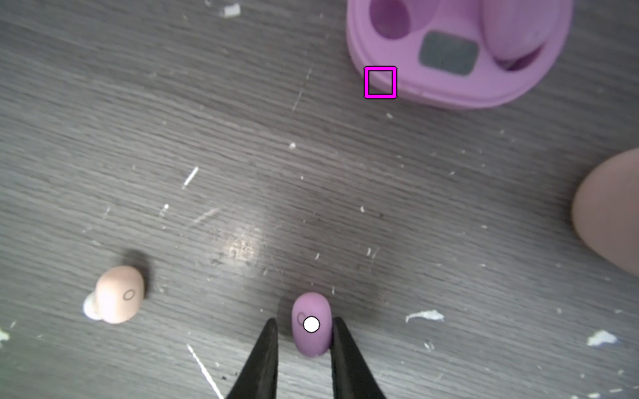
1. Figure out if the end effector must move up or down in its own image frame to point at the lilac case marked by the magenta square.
Up
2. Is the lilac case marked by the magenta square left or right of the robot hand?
Right
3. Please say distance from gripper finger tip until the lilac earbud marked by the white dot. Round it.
Around 0.01m
